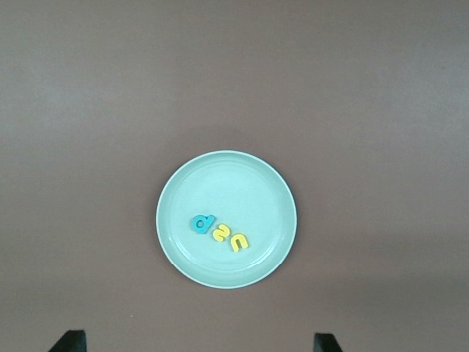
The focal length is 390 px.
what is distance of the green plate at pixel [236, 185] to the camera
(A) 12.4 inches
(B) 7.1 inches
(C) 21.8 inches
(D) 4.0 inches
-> (C) 21.8 inches
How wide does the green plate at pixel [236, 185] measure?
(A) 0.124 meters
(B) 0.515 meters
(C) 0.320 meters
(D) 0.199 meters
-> (D) 0.199 meters
